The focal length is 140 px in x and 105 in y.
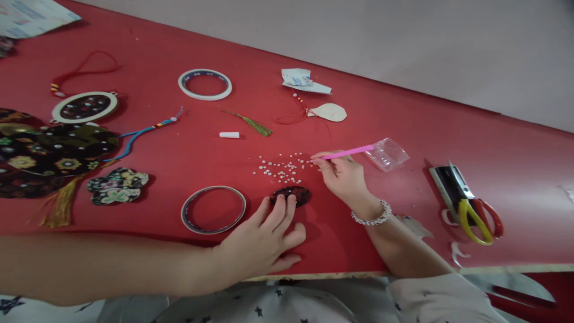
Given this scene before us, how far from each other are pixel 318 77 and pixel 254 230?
1.505 ft

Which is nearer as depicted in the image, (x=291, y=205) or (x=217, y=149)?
(x=291, y=205)

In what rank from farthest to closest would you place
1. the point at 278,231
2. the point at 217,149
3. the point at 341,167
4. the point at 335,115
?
the point at 335,115, the point at 217,149, the point at 341,167, the point at 278,231

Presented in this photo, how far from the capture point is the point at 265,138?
26.6 cm

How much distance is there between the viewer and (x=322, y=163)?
227mm

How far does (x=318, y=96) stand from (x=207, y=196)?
14.25 inches

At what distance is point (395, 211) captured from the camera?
0.283 metres

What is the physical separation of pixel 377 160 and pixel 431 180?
15.9 cm

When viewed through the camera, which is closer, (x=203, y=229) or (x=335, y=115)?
(x=203, y=229)

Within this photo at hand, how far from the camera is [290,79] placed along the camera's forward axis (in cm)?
32.9

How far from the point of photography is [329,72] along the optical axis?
1.237 ft

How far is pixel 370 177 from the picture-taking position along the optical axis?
0.297 meters

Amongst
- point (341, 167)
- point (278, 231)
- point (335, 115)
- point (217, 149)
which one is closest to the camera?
point (278, 231)

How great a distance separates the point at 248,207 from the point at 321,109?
307 millimetres

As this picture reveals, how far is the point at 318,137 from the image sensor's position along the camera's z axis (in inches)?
11.69

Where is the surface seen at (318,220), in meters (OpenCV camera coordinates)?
(0.064, 0.134, 0.239)

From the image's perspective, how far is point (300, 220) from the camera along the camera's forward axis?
234 mm

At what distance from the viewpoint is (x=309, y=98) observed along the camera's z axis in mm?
326

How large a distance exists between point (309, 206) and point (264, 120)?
0.743 feet

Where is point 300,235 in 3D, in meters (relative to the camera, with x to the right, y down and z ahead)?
(0.025, 0.128, 0.183)

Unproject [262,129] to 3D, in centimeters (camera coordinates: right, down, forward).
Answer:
(-3.5, -8.0, 26.8)

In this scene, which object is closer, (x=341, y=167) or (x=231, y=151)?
(x=341, y=167)

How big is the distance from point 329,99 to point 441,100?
419 mm
